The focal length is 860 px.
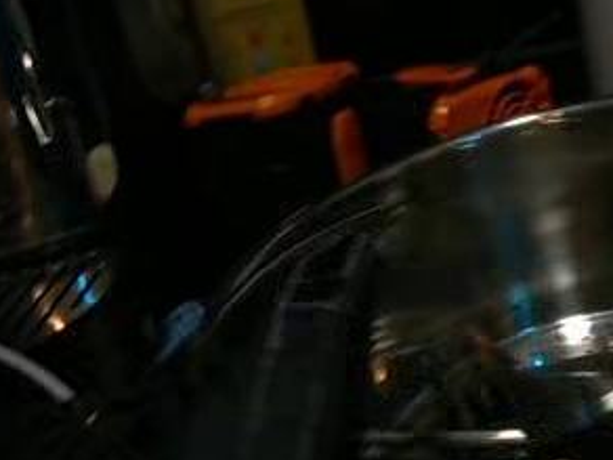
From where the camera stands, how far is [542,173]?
0.747 ft

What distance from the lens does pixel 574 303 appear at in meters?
0.226

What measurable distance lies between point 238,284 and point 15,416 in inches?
4.34

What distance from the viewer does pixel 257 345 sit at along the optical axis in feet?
0.270

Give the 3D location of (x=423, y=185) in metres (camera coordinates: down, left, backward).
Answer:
(-0.012, -0.032, -0.235)

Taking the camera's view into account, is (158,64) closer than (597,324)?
No

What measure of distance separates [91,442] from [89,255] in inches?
6.17

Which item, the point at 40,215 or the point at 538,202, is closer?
the point at 538,202

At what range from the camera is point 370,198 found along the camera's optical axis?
0.765 ft

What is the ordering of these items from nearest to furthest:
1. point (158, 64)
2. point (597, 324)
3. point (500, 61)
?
point (597, 324)
point (158, 64)
point (500, 61)

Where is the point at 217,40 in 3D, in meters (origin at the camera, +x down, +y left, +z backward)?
(-0.105, 0.048, -0.481)

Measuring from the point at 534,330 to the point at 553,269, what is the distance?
0.059 ft

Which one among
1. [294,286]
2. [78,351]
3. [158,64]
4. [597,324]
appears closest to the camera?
[294,286]

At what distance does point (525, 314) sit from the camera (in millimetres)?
227

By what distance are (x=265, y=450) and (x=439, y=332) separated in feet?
0.538

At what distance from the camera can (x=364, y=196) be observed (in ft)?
0.763

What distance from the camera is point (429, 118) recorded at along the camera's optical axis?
39.7 centimetres

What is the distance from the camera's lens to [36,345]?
1.083ft

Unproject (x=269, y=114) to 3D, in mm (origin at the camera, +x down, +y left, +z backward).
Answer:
(-51, 16, -382)

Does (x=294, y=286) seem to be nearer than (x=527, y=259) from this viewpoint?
Yes

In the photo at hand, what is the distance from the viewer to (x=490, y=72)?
16.86 inches

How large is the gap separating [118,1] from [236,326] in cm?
25.8

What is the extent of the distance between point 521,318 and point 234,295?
0.081m
